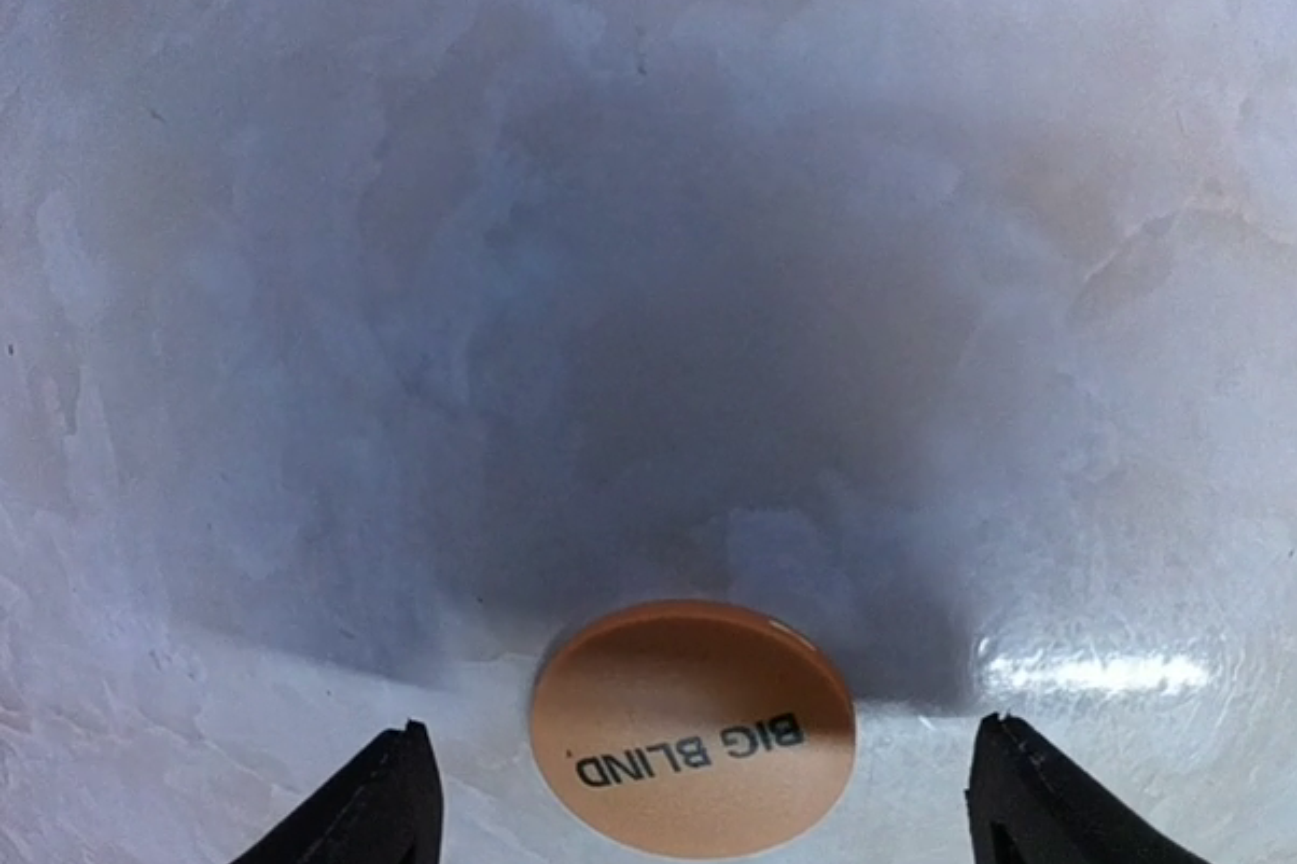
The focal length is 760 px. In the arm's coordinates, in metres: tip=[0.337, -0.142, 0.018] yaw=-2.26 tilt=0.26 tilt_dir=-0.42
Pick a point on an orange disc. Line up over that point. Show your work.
Orange disc: pixel (692, 725)
Where the gripper would land: (704, 732)
Gap right in the picture ≈ -0.002 m
Gap up in the picture ≈ 0.001 m
Picture right, in the arm's axes = (cos(yaw), sin(yaw)) = (cos(-2.26), sin(-2.26)) = (-0.636, -0.772)
Picture up, in the arm's axes = (-sin(yaw), cos(yaw)) = (0.772, -0.636)
Move = gap right × picture right + gap up × picture up = -0.002 × (-0.636, -0.772) + 0.001 × (0.772, -0.636) = (0.002, 0.001) m
New position = tip + move = (0.337, -0.142) + (0.002, 0.001) = (0.339, -0.141) m
Distance to move = √(0.002² + 0.001²) = 0.002 m
Lined up before the move (within 0.02 m)? 0.002 < 0.02, so yes
